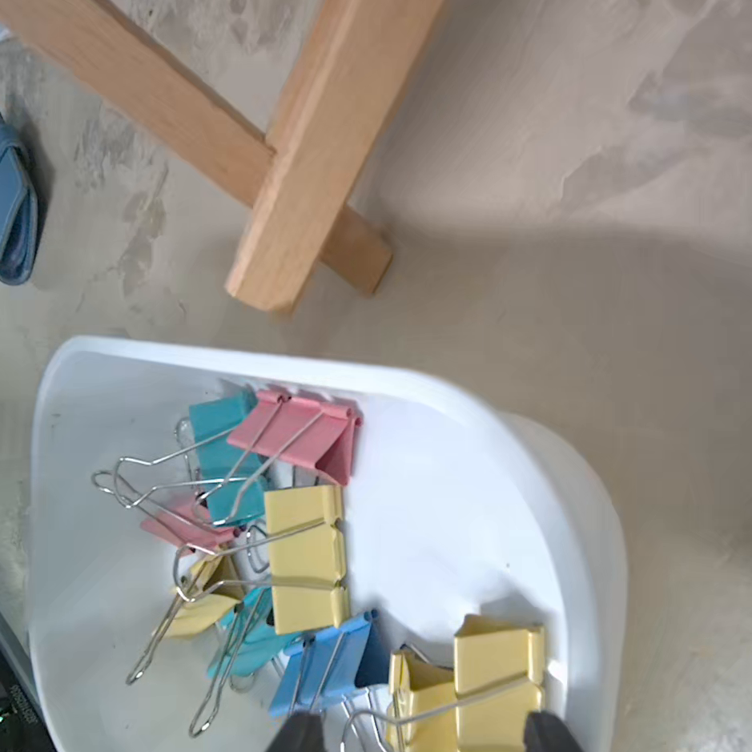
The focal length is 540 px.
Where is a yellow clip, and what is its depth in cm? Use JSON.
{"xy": [312, 555], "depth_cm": 20.2}
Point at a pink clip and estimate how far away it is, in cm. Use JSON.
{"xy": [296, 428], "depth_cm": 19.5}
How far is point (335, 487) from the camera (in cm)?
20.1
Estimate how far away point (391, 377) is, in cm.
11.3
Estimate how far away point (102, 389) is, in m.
0.21
